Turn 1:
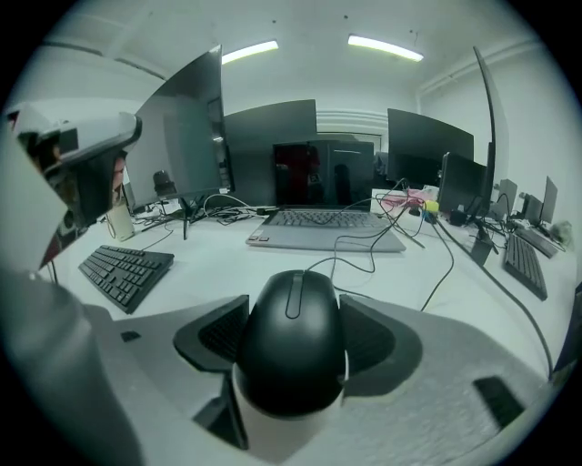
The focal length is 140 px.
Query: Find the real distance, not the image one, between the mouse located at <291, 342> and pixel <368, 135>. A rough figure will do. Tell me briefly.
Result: ~164 inches
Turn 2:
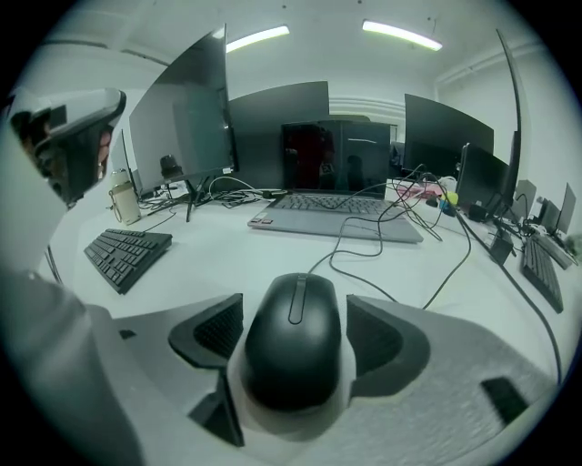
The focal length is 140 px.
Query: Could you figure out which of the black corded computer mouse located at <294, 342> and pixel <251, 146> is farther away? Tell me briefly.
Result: Pixel <251, 146> is the farther one.
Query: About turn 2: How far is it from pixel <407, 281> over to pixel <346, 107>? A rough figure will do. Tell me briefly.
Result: Around 143 inches.
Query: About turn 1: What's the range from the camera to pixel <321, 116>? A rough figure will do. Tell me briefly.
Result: Looks like 100 inches.
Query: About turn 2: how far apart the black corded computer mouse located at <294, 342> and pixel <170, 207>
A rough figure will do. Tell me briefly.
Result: Approximately 25 inches.
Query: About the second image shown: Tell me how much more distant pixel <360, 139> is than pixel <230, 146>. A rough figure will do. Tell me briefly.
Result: Looks like 3 inches.
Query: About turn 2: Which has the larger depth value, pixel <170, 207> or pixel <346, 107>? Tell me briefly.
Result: pixel <346, 107>
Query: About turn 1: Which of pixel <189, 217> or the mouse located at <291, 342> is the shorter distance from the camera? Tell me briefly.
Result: The mouse located at <291, 342>, I think.
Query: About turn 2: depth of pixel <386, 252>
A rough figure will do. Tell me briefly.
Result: It's 7 inches away.
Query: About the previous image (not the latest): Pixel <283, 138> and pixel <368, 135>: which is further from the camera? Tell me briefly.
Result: Pixel <368, 135>.
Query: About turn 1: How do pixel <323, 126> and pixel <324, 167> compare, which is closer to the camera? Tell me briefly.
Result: Looks like pixel <324, 167>.
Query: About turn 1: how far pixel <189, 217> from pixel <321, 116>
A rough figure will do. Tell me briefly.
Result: About 134 inches apart.
